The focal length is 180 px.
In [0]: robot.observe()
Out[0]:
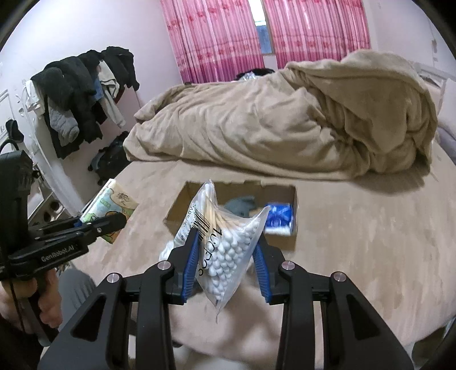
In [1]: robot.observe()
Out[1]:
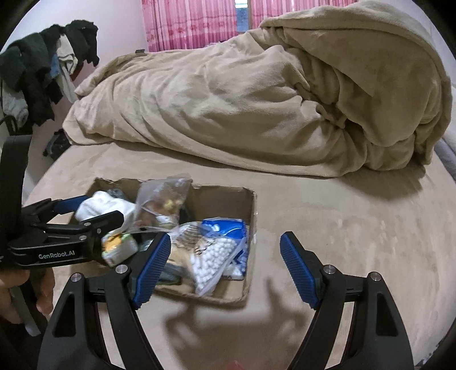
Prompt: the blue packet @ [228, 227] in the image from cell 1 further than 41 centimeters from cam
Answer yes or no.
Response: No.

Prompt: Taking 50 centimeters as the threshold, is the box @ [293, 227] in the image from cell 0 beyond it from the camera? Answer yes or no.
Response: No.

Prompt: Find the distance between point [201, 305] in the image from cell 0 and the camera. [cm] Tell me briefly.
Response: It's about 25.5 centimeters away.

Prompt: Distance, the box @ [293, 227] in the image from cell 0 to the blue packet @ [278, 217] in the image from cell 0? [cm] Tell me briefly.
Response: Close to 6.0 centimeters.

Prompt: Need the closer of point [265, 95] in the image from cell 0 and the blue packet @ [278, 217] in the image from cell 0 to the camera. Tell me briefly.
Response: The blue packet @ [278, 217] in the image from cell 0.

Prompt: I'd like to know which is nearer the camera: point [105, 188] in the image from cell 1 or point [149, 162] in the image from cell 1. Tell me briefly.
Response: point [105, 188] in the image from cell 1

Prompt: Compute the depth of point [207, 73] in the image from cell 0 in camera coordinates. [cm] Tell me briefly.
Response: 236.9 centimeters, roughly.

